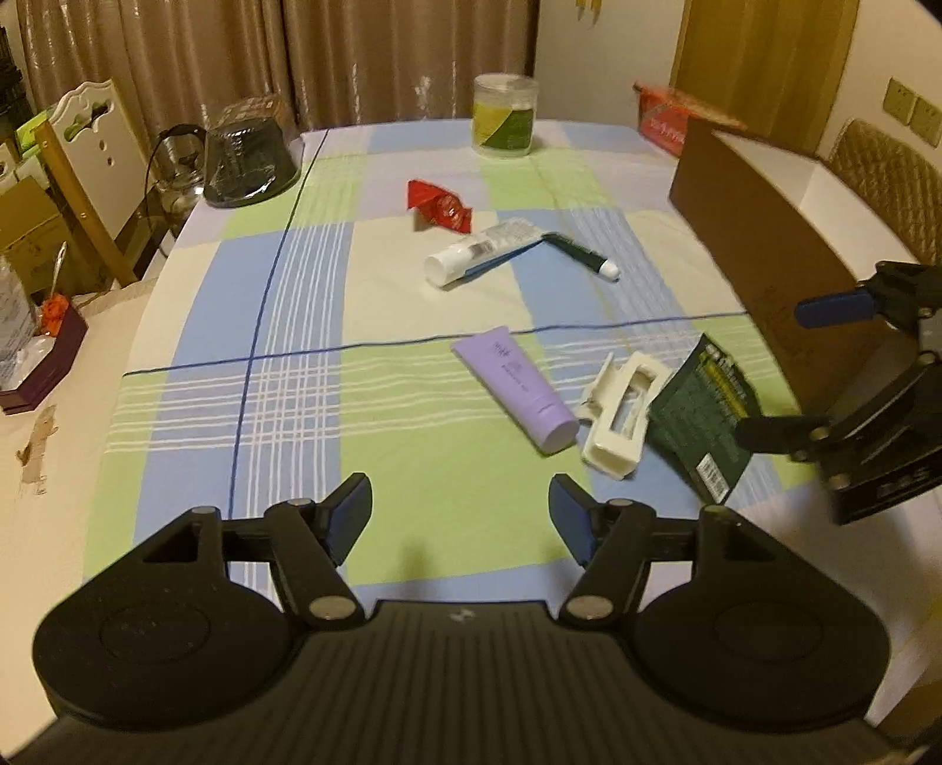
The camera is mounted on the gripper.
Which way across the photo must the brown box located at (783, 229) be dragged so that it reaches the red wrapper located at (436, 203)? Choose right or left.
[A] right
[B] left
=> B
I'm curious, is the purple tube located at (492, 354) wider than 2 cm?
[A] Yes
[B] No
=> A
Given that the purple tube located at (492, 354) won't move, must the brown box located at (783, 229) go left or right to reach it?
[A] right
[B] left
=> B
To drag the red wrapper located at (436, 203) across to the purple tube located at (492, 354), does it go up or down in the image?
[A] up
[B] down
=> B
